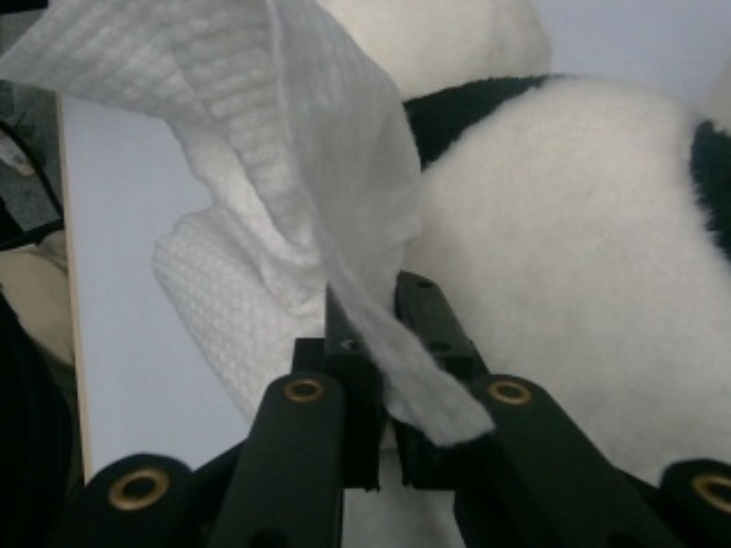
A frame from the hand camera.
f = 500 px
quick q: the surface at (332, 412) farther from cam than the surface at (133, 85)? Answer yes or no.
no

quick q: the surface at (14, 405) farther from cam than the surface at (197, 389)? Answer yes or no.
yes

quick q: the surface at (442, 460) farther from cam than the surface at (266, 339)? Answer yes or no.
no

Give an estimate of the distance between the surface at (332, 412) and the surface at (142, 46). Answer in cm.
7.1

